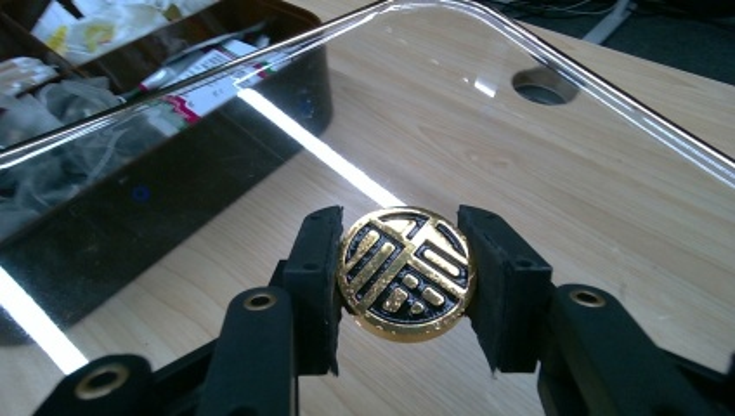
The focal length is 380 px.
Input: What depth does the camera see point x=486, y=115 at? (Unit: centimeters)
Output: Maybe 27.9cm.
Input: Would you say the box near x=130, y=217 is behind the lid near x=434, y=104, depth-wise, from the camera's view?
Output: No
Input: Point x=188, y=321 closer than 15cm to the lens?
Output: No
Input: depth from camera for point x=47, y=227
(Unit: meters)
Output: I'd estimate 0.156m.
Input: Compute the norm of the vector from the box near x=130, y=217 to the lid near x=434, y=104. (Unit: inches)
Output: About 8.4in apart.
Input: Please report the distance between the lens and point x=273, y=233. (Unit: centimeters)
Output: About 22.1cm.
